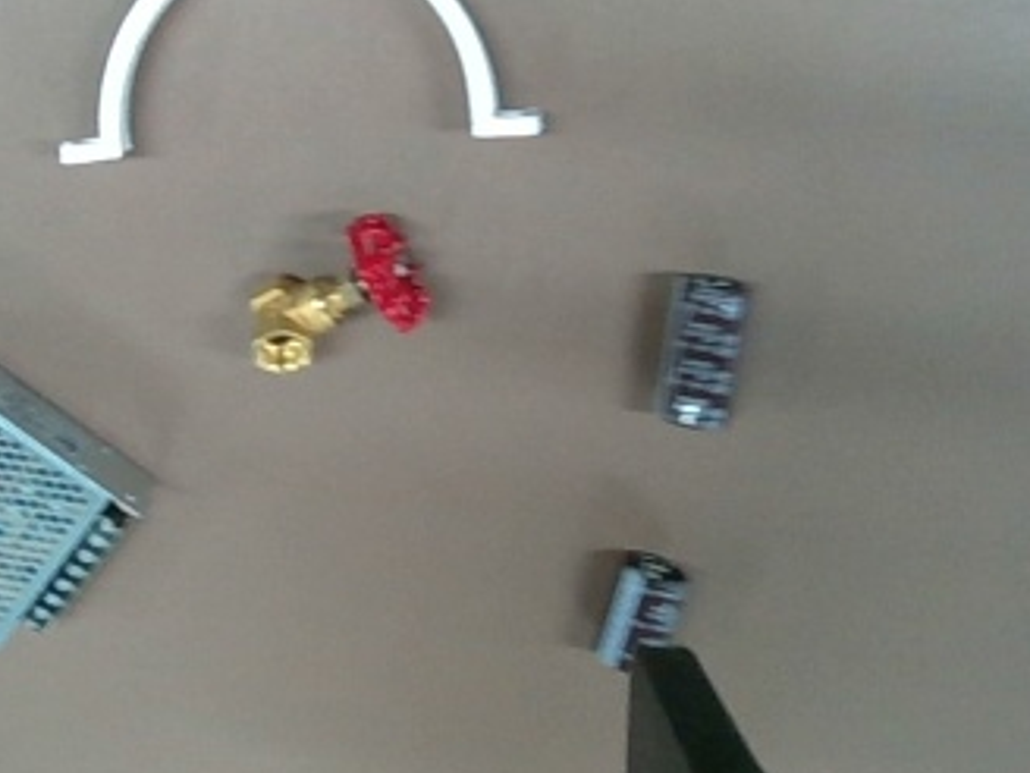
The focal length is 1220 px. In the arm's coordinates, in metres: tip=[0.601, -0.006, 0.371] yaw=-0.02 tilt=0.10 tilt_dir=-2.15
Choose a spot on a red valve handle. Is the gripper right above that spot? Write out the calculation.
Red valve handle: at (387, 271)
Where the gripper would land: (366, 261)
Gap right in the image ≈ 0.008 m
Gap up in the image ≈ -0.005 m
Image right, in the arm's axes = (cos(yaw), sin(yaw)) = (cos(-0.02), sin(-0.02)) = (1.000, -0.020)
Image up, in the arm's axes = (-sin(yaw), cos(yaw)) = (0.020, 1.000)
Move = gap right × image right + gap up × image up = 0.008 × (1.000, -0.020) + (-0.005) × (0.020, 1.000) = (0.008, -0.005) m
New position = tip + move = (0.601, -0.006) + (0.008, -0.005) = (0.609, -0.011) m
Length of the move = √(0.008² + (-0.005)²) = 0.009 m
Lined up (within 0.02 m)? 0.009 < 0.02, so yes
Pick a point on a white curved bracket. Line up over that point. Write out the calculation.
White curved bracket: at (494, 120)
Where the gripper would land: (366, 261)
Gap right in the image ≈ 0.052 m
Gap up in the image ≈ 0.054 m
Image right, in the arm's axes = (cos(yaw), sin(yaw)) = (cos(-0.02), sin(-0.02)) = (1.000, -0.020)
Image up, in the arm's axes = (-sin(yaw), cos(yaw)) = (0.020, 1.000)
Move = gap right × image right + gap up × image up = 0.052 × (1.000, -0.020) + 0.054 × (0.020, 1.000) = (0.053, 0.053) m
New position = tip + move = (0.601, -0.006) + (0.053, 0.053) = (0.654, 0.047) m
Length of the move = √(0.053² + 0.053²) = 0.075 m
Already lined up (within 0.02 m)? 0.075 ≥ 0.02, so no
